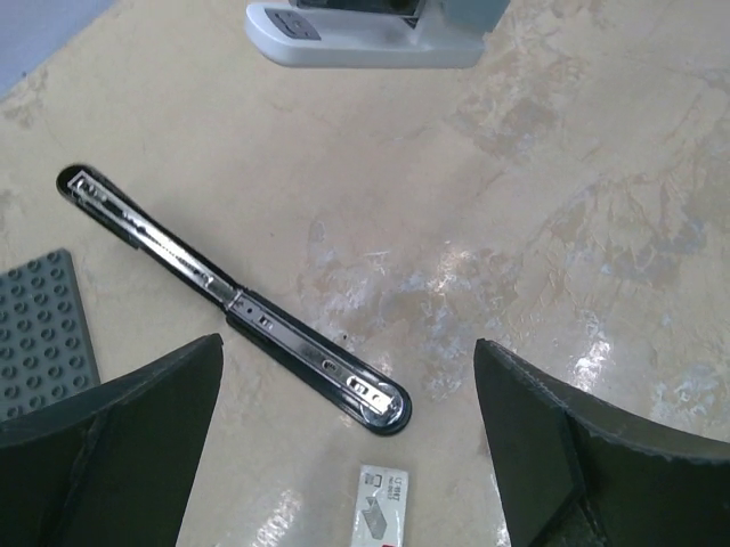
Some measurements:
Q: Of the two, the spot at pixel (705, 91) and the spot at pixel (412, 295), which one is farther back?
A: The spot at pixel (705, 91).
Q: What distance is the spot at pixel (657, 378) from the camera at?
A: 30.2cm.
Q: From the camera, how far is the spot at pixel (479, 472)?
A: 28.7cm.
Q: between the spot at pixel (81, 481) and the spot at pixel (272, 450) which is further from camera
A: The spot at pixel (272, 450).
Q: Checking: how far is the spot at pixel (80, 22) from my camera right now?
A: 48.5cm.
